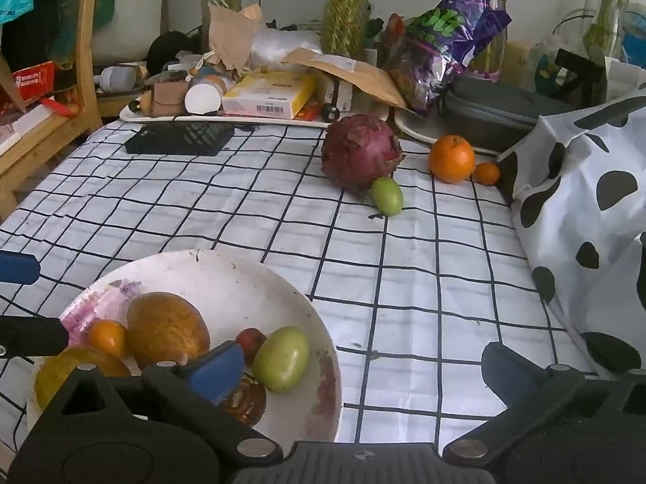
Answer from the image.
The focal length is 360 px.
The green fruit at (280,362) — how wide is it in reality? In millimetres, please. About 29 mm
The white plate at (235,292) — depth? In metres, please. About 0.240 m
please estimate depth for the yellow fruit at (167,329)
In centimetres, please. About 18.1 cm
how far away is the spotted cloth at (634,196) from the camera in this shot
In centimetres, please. About 27.7 cm
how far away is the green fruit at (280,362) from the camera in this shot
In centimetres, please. About 18.9 cm
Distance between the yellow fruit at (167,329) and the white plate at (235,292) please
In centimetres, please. About 6.5 cm
